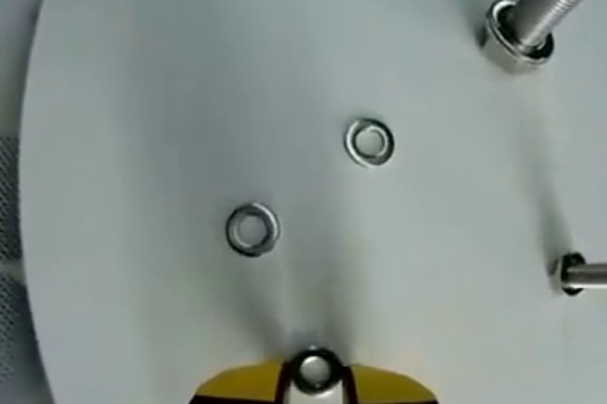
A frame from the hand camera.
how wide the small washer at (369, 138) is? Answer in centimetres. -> Just about 1.9 centimetres.
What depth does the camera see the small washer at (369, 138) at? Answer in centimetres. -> I'd estimate 13.1 centimetres.
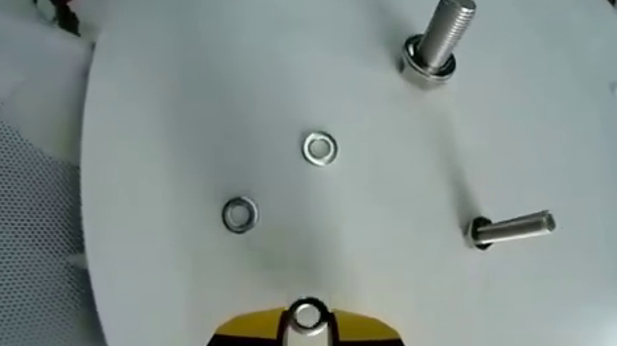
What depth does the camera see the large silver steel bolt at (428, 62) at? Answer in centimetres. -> I'd estimate 13.6 centimetres.
